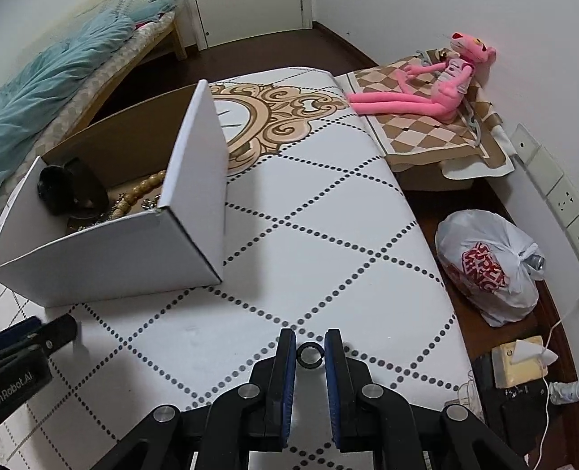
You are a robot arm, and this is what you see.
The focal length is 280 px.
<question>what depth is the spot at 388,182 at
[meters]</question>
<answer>0.184 m</answer>
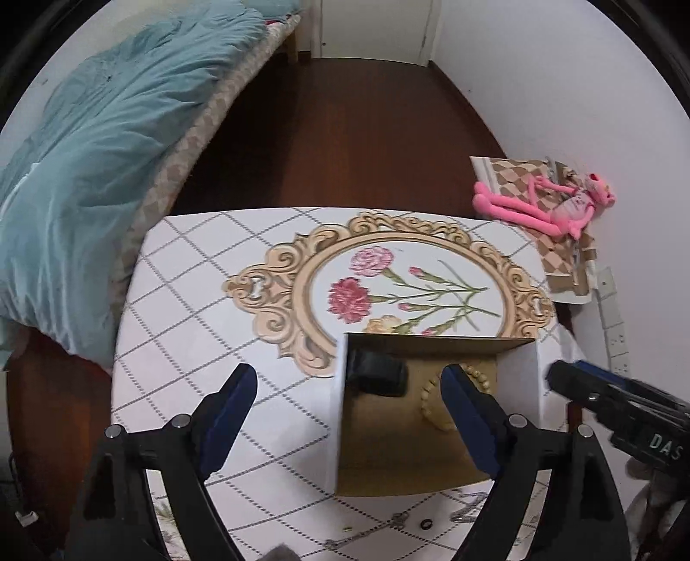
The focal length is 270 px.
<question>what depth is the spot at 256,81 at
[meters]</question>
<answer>1.265 m</answer>
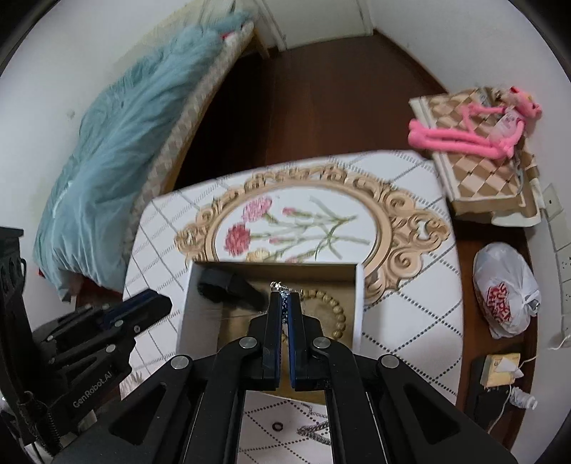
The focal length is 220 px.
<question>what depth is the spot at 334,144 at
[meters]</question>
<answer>0.873 m</answer>
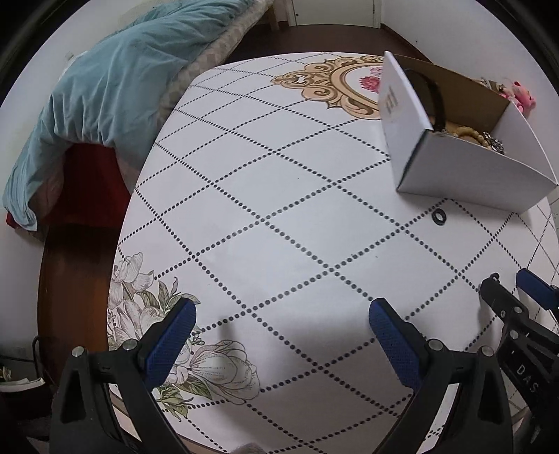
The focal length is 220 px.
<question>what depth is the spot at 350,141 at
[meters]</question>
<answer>0.176 m</answer>
